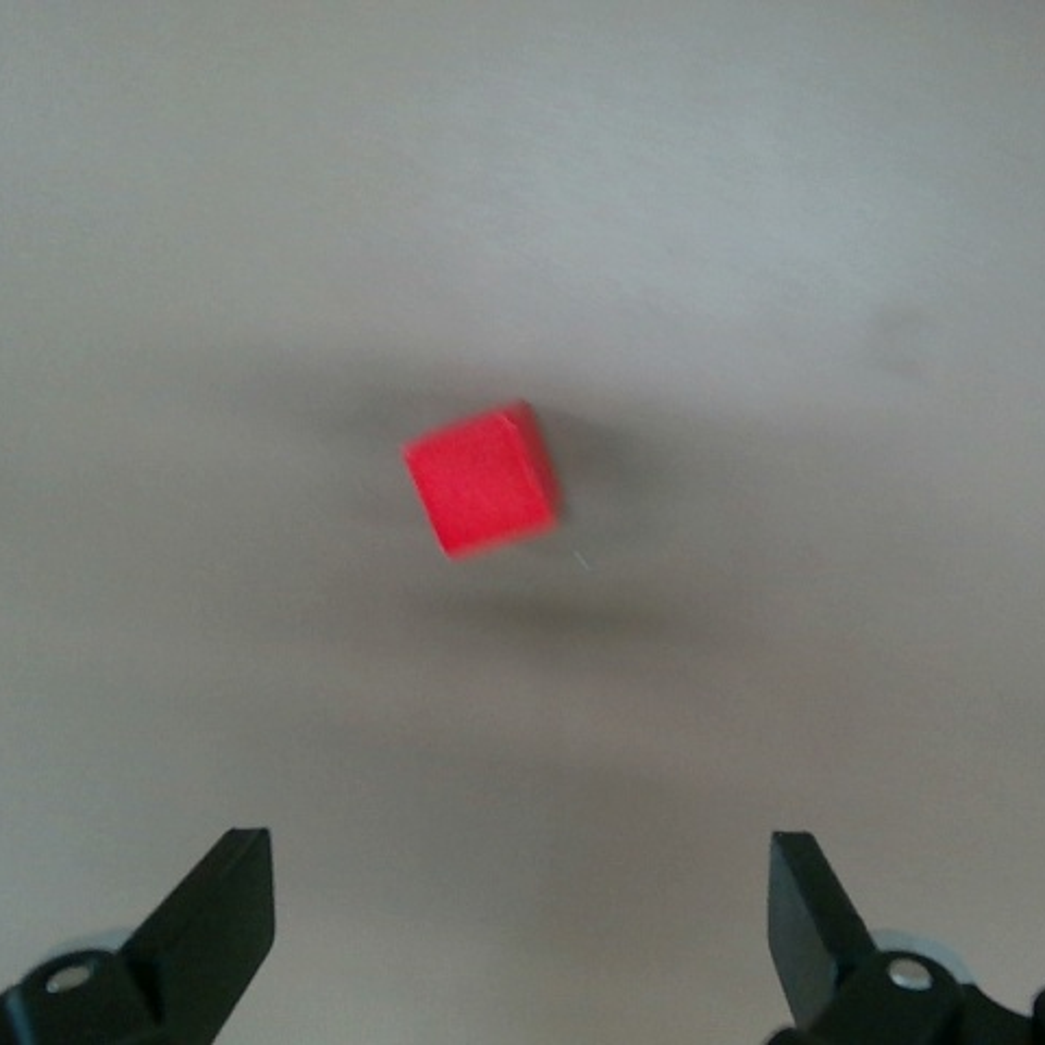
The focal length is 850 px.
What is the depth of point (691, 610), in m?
0.40
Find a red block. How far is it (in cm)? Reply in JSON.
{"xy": [480, 469], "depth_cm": 33.7}
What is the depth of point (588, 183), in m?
0.35
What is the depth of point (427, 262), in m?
0.36
